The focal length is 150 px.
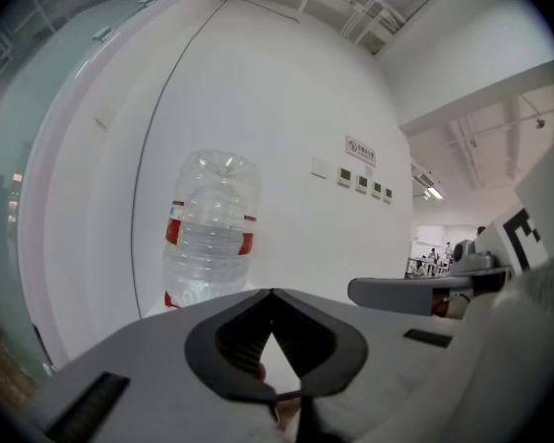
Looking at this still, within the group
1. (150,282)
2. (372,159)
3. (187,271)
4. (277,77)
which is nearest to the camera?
(187,271)

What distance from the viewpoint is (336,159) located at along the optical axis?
0.73 metres

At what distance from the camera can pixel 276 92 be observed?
0.61m

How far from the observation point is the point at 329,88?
2.405 feet

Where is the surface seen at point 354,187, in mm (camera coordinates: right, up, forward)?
(441, 188, 777)

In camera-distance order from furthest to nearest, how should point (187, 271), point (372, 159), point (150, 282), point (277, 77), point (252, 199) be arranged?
point (372, 159) > point (277, 77) > point (150, 282) > point (252, 199) > point (187, 271)

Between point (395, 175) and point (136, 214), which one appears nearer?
point (136, 214)

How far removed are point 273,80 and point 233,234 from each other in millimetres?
839

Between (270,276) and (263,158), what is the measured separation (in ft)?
1.66

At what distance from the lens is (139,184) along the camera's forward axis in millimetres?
432

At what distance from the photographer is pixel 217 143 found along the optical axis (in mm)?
534

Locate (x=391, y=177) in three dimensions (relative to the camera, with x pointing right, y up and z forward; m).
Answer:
(0.833, 0.308, 0.908)

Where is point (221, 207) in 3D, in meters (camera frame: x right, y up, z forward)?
(-0.128, 0.033, 0.330)

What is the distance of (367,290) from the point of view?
0.12m

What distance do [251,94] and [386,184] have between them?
39.35 inches

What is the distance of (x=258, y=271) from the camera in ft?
1.99

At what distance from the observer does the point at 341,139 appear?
2.460 ft

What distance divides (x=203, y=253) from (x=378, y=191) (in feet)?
3.34

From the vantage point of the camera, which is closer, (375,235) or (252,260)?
(252,260)

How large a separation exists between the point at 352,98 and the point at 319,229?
0.98 metres

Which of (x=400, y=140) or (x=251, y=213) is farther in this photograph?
(x=400, y=140)

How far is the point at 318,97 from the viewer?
70.1 cm

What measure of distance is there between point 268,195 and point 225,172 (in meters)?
0.29
